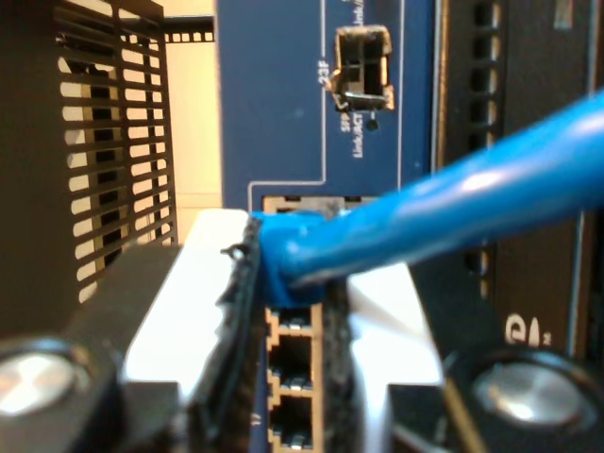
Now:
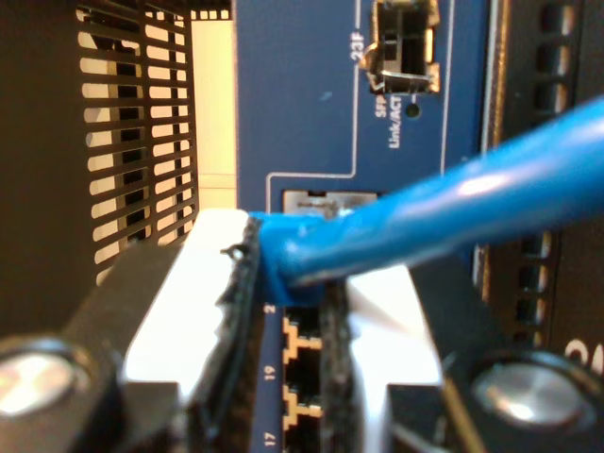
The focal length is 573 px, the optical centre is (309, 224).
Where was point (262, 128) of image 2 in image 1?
[244, 143]
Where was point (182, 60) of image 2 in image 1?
[157, 82]
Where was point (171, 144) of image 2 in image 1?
[148, 164]
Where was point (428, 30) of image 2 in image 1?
[383, 58]
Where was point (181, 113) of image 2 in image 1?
[157, 133]
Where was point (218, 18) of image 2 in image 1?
[190, 40]
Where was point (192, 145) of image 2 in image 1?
[169, 164]
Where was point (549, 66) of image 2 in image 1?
[482, 86]
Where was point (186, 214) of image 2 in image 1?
[164, 232]
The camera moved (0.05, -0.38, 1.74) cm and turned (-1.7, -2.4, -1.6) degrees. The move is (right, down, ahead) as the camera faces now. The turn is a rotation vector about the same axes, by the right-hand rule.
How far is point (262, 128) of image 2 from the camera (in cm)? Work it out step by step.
In image 1: (244, 143)
Lens distortion: small
With the camera's turn undone = (244, 143) rotated by (1.7, 2.4, 1.6) degrees = (270, 124)
Disparity in x = 270 - 262 = 8 px, too small to triangulate
Depth by eye: about 11.3 cm
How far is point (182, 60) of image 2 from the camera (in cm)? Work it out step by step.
In image 1: (157, 82)
Lens distortion: small
With the camera's turn undone = (157, 82) rotated by (1.7, 2.4, 1.6) degrees = (186, 61)
Disparity in x = 186 - 182 = 4 px, too small to triangulate
Depth by eye: about 53.6 cm
